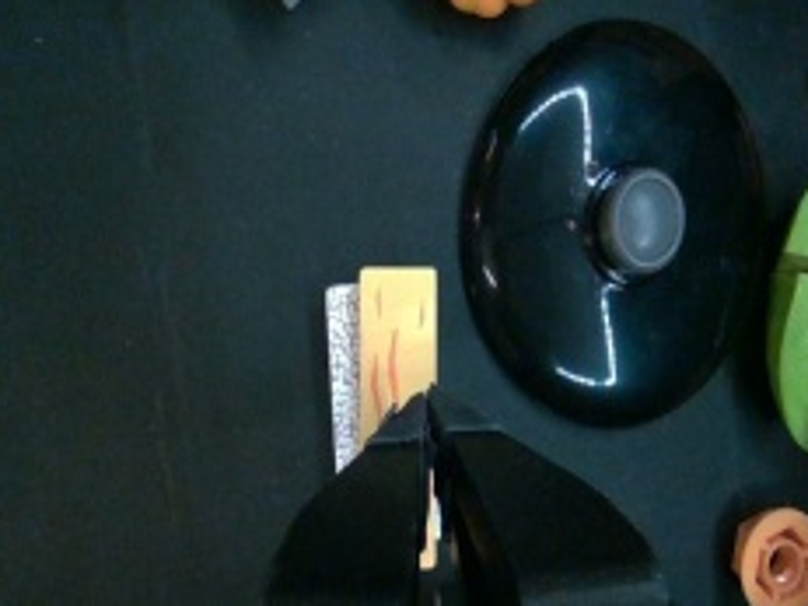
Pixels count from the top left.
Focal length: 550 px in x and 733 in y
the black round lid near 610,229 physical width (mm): 115
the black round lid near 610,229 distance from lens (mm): 191
